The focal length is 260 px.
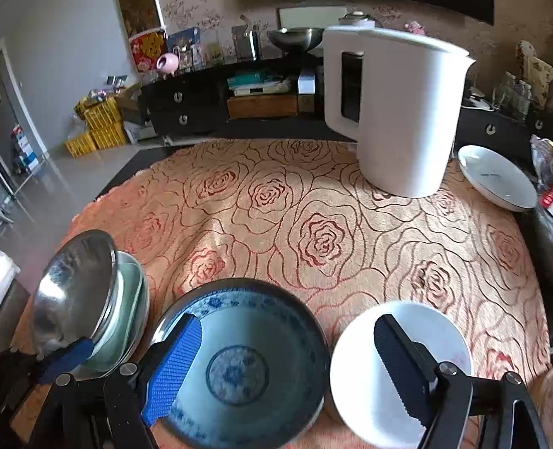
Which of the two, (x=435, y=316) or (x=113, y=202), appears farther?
(x=113, y=202)

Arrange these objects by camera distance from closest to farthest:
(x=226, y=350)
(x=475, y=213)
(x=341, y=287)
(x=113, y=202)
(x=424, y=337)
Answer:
1. (x=424, y=337)
2. (x=226, y=350)
3. (x=341, y=287)
4. (x=475, y=213)
5. (x=113, y=202)

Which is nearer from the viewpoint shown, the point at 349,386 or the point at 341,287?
the point at 349,386

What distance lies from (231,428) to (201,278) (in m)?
0.167

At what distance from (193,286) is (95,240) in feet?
0.426

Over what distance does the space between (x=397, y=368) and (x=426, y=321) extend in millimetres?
116

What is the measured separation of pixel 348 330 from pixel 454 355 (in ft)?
0.306

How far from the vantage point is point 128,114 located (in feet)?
4.777

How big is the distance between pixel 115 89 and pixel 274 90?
1318 millimetres

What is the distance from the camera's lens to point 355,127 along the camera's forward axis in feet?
1.165

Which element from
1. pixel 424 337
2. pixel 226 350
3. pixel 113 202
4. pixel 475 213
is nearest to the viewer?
pixel 424 337

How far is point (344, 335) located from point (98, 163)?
2.135 metres

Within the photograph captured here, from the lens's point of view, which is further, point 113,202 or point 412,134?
point 113,202

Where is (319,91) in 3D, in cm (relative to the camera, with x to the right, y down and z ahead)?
(21.0, -68.0, 116.0)

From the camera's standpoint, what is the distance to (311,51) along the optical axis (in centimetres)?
100.2

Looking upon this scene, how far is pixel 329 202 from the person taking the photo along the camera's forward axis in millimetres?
338

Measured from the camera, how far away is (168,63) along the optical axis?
1049mm

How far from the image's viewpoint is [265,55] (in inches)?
42.64

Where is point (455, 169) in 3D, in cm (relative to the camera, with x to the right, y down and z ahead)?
(31.6, -10.7, 36.7)

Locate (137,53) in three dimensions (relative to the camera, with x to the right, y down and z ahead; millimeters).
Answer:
(-1014, -1276, 1345)

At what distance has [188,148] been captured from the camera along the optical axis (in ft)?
1.657

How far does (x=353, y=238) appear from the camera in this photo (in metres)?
0.291

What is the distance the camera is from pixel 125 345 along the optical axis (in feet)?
0.641
